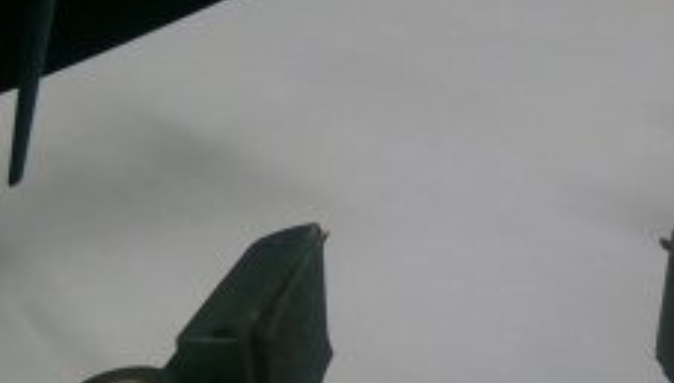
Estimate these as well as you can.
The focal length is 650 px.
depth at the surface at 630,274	8.7 inches.
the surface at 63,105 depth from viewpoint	19.5 inches.
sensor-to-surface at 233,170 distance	14.3 inches.
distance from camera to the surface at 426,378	8.2 inches.
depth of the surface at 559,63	14.8 inches.
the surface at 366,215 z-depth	11.7 inches.
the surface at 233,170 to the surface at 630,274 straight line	8.6 inches.
